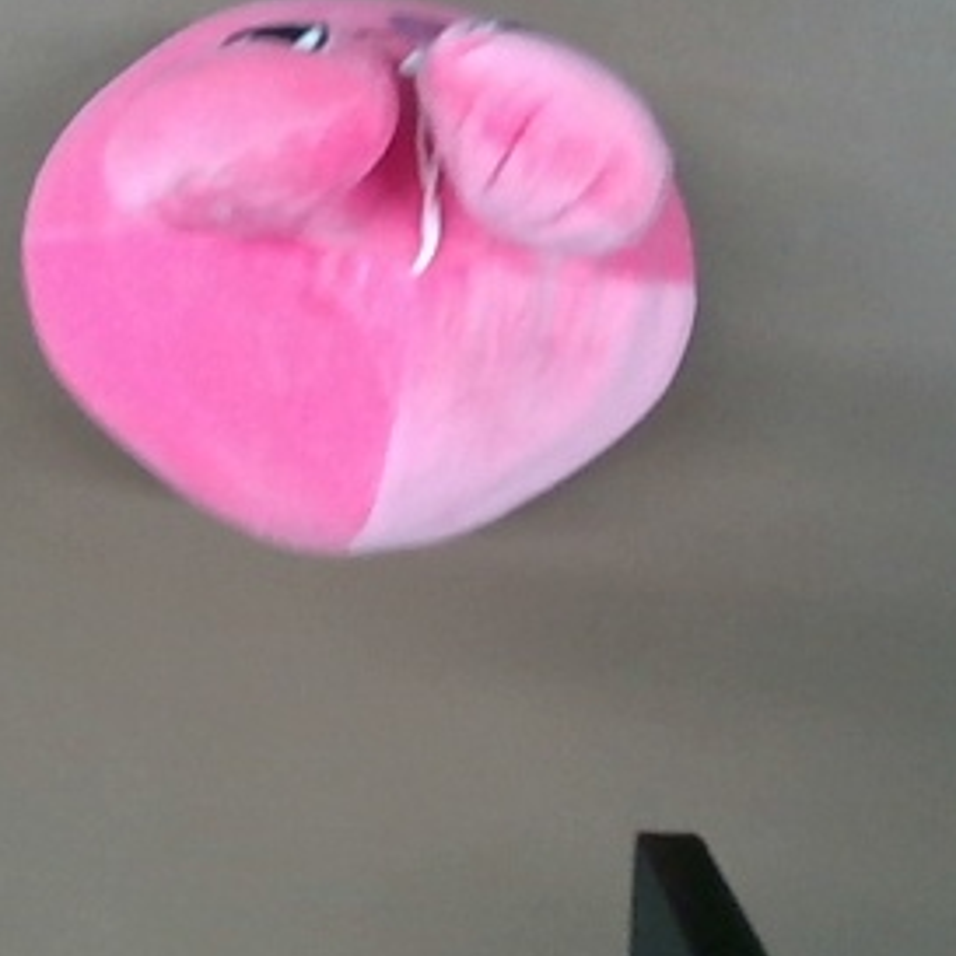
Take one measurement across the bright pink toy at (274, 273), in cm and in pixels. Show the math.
True span ≈ 17.9 cm
Opposite edges: (26, 273), (691, 273)
Span in the image = 691 - 26 = 665 px
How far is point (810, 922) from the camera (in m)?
0.494
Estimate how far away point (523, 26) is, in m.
0.428
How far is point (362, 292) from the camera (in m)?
0.301
